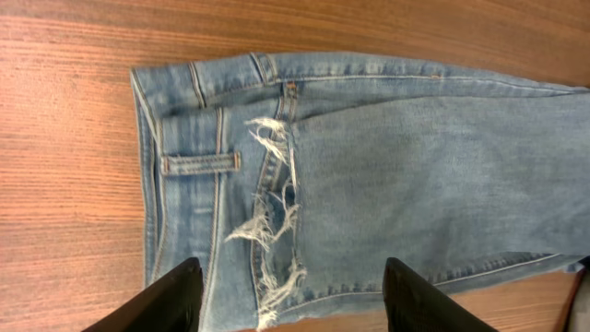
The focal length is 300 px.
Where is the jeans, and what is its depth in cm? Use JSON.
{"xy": [335, 161], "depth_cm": 25.0}
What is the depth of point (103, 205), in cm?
21.2
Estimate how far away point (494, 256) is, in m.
0.343
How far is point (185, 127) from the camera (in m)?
0.215
